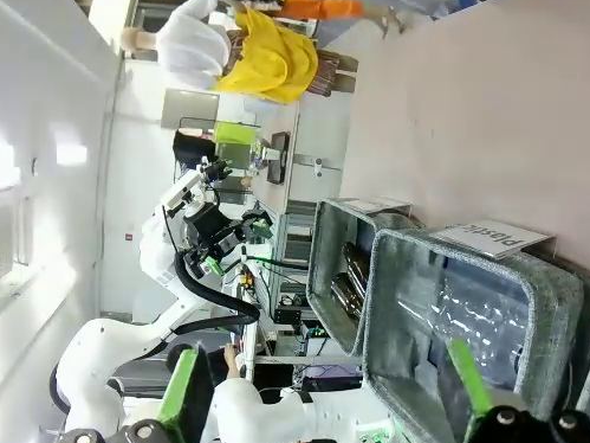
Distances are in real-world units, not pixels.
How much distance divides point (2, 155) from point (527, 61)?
3.216 metres

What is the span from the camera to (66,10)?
3.130 m

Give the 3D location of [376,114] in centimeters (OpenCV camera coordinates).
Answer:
(16.4, -21.9, 84.0)

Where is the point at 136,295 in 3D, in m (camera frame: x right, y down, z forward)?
(-2.171, 0.988, 5.501)

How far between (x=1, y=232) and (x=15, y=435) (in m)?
1.658

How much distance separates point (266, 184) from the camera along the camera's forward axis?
256.1 centimetres

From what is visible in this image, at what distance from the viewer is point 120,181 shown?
5331mm

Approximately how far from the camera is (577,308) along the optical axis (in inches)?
11.25

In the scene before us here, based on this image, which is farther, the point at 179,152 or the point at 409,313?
the point at 179,152

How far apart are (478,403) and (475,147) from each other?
1.558ft

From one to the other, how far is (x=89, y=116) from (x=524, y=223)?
4912 millimetres

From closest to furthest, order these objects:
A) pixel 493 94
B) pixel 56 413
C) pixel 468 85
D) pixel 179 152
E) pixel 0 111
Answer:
pixel 493 94 → pixel 468 85 → pixel 0 111 → pixel 56 413 → pixel 179 152

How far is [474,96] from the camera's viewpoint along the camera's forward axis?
52.2 cm

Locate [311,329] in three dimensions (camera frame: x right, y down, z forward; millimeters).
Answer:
(107, 715, 2760)

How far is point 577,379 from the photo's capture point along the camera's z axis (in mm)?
303

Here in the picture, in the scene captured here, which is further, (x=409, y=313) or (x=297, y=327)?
(x=297, y=327)

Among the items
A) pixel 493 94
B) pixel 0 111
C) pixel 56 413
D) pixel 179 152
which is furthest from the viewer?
pixel 179 152

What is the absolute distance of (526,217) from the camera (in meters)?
0.417

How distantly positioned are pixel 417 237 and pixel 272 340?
2.488 m

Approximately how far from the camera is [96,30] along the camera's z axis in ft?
13.395

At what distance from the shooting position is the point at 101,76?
458.1 centimetres

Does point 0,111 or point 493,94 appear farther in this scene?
point 0,111

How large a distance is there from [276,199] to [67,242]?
288.8cm
